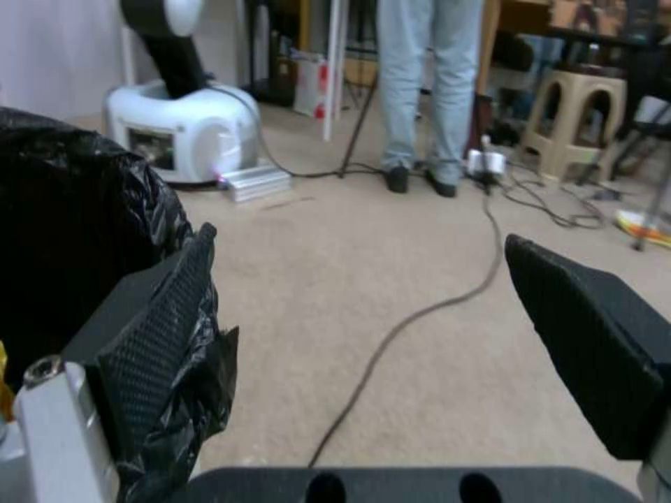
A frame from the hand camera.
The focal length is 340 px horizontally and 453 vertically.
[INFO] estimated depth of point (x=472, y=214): 52 inches
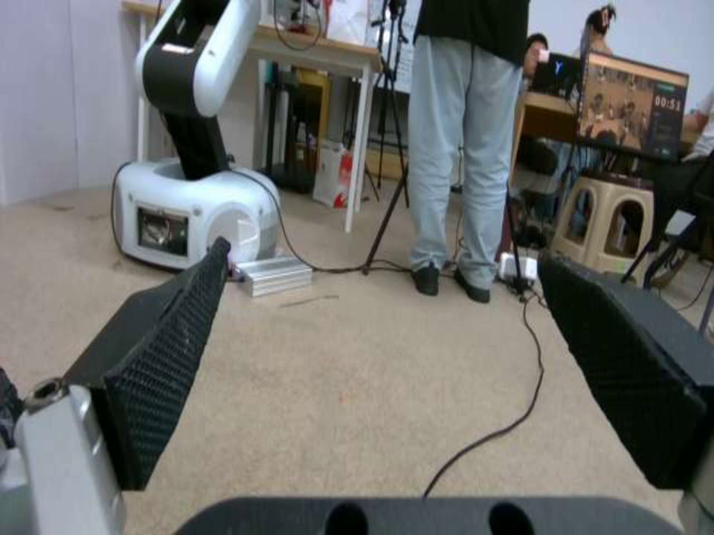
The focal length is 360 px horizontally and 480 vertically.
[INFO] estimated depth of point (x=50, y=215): 57 inches
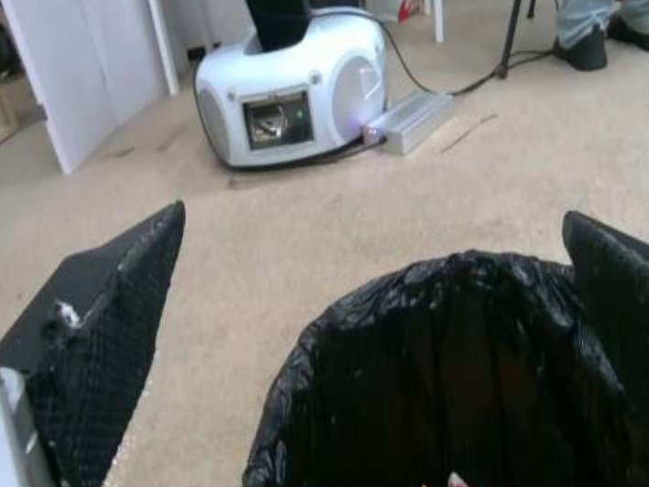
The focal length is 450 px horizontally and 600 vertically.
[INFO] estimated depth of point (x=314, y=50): 44 inches
